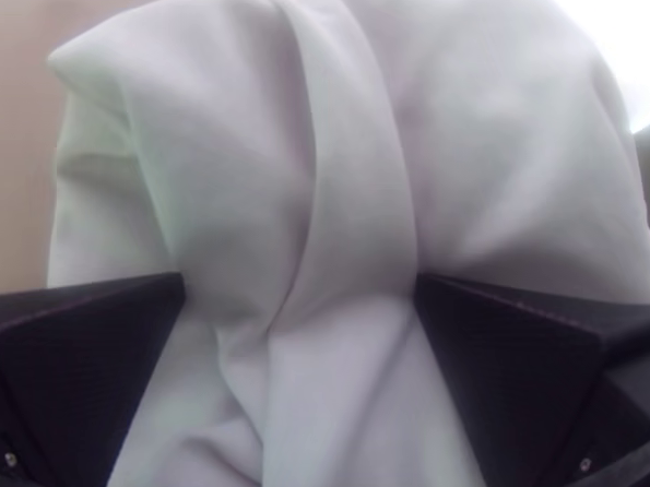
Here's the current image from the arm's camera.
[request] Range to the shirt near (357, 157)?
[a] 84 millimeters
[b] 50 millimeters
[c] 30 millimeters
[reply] [a]
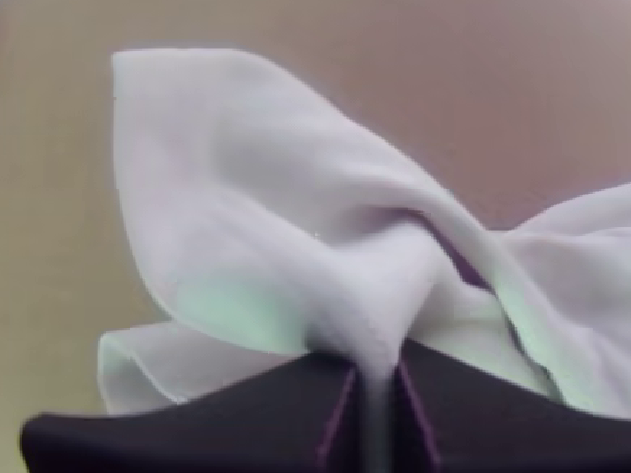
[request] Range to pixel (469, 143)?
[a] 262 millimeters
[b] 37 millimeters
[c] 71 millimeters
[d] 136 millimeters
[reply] [a]
